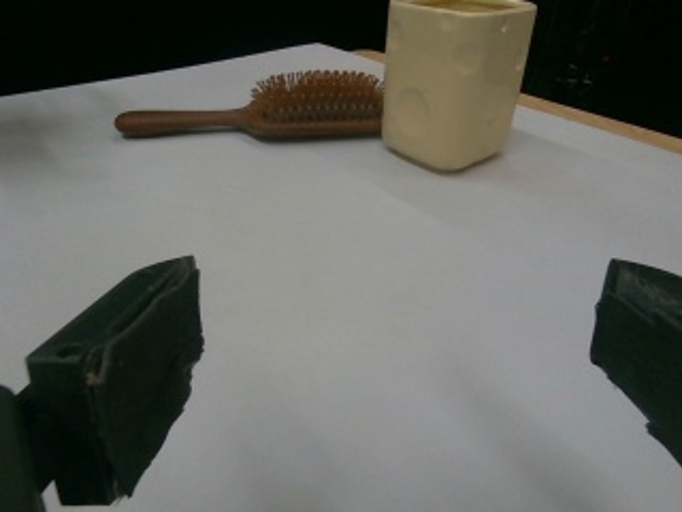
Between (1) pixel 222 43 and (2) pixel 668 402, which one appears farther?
(1) pixel 222 43

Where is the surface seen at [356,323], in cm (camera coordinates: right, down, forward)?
(0.8, 3.2, 22.2)

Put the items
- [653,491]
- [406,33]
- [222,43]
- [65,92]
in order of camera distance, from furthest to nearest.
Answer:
[222,43]
[65,92]
[406,33]
[653,491]

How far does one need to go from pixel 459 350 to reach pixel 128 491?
0.16 m

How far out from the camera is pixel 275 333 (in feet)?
0.71

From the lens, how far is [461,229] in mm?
286

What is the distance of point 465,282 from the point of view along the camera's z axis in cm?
24.5

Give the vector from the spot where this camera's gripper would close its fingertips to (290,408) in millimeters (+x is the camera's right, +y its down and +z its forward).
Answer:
(-31, 54, 72)

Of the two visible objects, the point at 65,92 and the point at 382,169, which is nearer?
the point at 382,169

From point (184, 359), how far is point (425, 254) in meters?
0.20

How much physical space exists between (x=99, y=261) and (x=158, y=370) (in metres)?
0.21

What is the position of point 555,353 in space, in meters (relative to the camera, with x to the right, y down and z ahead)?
(0.096, 0.043, 0.205)

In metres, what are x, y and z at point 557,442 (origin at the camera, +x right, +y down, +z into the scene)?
(0.081, 0.069, 0.170)

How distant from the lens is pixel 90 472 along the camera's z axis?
64 millimetres

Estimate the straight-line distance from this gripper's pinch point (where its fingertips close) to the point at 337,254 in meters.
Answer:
0.15

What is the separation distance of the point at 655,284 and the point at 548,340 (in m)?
0.15

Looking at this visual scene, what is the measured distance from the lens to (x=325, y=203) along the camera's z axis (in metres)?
0.31

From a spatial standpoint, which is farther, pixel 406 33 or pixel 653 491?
pixel 406 33

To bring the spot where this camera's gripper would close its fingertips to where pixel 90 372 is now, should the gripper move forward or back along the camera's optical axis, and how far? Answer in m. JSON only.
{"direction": "back", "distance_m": 0.052}

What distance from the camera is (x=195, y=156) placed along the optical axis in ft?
1.21

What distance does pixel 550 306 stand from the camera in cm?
23.0

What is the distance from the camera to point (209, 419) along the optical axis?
0.18m

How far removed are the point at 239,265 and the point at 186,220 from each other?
63 mm

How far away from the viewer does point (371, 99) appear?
39.4 centimetres

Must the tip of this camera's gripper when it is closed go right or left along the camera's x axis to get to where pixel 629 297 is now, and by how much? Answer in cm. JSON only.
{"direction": "right", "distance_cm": 3.9}

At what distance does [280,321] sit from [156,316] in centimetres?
15.0

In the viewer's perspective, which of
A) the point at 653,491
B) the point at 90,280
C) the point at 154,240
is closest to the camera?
the point at 653,491
